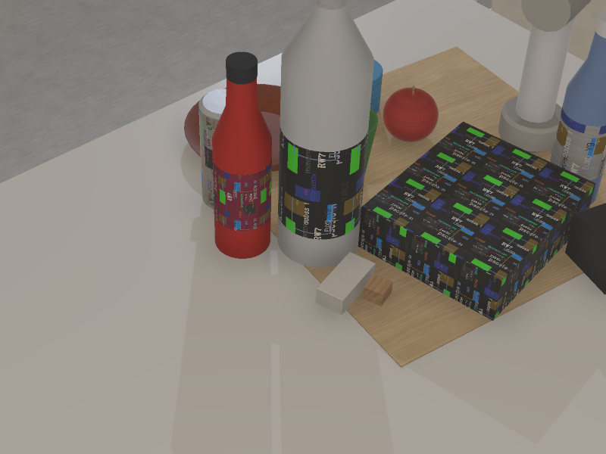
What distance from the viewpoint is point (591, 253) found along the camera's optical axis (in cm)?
118.7

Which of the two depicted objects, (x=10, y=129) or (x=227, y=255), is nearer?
(x=227, y=255)

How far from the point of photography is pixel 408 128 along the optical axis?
1.332 meters

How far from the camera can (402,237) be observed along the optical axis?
117.6 centimetres

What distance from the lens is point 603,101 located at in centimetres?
119.3

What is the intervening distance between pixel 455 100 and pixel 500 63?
11.1 cm

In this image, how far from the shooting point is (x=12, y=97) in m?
2.692

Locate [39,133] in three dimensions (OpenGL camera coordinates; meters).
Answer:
(-0.599, 0.212, -2.594)

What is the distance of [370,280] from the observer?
1.169 m

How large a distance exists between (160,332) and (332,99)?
0.288m

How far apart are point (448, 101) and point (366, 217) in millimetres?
305

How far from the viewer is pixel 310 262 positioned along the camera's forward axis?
1.202 metres

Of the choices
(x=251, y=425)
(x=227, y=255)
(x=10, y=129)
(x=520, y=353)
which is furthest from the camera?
(x=10, y=129)

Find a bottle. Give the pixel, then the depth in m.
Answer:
(242, 165), 1.127 m

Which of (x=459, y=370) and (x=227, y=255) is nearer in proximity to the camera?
(x=459, y=370)

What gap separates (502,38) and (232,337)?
65.1cm

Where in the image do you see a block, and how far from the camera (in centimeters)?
(377, 290), 115.8 centimeters

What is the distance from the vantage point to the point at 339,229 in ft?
3.855

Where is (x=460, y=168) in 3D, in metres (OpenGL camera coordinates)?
(0.172, 0.064, -1.243)
